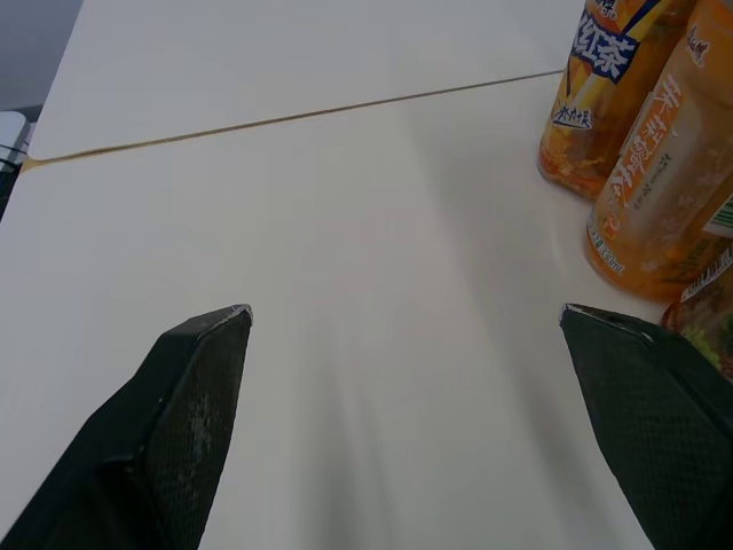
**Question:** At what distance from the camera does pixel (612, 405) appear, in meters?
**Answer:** 0.081 m.

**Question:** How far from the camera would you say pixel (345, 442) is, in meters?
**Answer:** 0.162 m.

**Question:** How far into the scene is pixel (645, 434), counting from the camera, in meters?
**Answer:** 0.071 m.

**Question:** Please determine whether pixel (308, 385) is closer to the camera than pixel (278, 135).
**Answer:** Yep.

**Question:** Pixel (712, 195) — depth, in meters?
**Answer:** 0.150 m.

